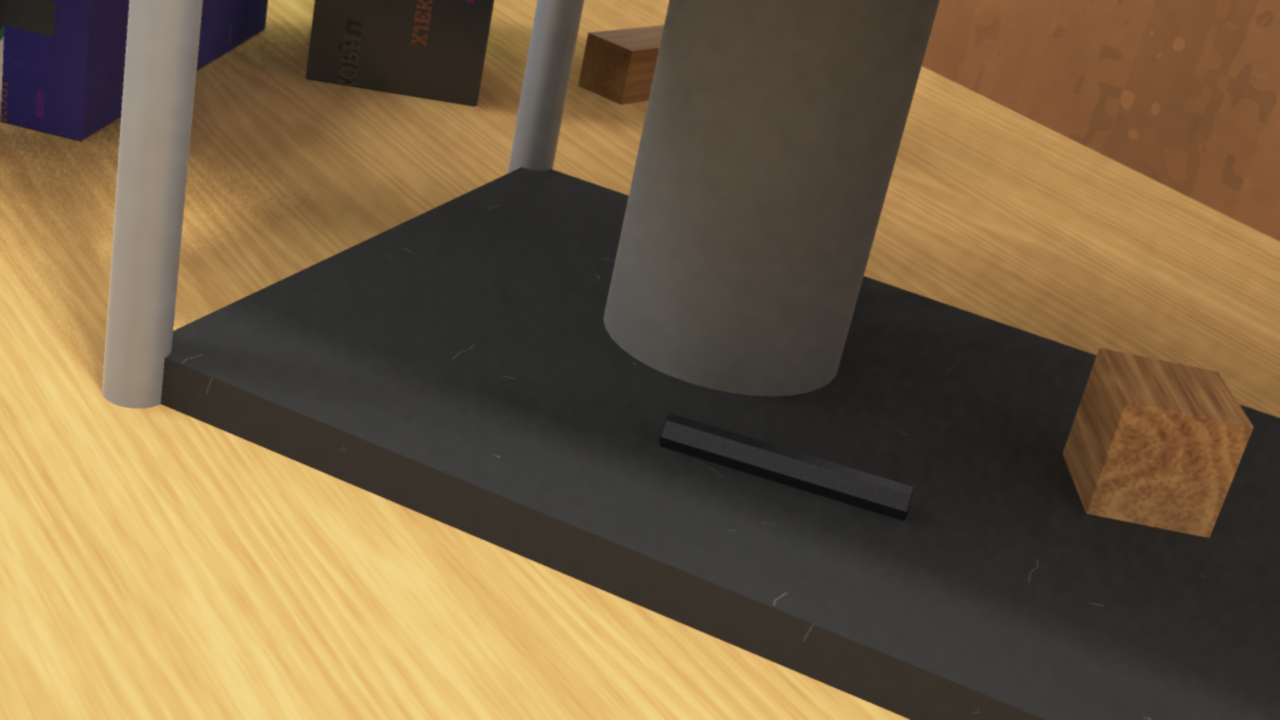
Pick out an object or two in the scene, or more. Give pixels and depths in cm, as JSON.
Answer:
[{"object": "mug", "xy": [762, 186], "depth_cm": 43.7}]

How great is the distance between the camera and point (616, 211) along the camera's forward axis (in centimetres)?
57.5

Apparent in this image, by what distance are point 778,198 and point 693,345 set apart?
1.90 inches

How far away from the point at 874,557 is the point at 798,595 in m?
0.03

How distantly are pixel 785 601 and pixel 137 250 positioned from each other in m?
0.17

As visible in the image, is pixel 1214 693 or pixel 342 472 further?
pixel 342 472

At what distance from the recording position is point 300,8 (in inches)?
30.53

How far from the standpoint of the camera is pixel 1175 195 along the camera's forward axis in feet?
2.57

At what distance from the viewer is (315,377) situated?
1.386 ft

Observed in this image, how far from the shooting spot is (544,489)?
0.40 metres

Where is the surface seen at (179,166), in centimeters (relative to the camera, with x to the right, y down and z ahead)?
(-10.8, -4.6, 39.4)

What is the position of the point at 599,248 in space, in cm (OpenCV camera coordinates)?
(-1.3, -3.6, 54.1)

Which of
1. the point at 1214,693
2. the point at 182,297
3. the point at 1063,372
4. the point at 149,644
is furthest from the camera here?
the point at 1063,372

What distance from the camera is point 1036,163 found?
0.79m

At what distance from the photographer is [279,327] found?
1.456 feet

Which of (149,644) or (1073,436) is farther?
(1073,436)

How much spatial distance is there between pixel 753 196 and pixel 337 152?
225 millimetres

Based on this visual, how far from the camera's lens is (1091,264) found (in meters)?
0.67
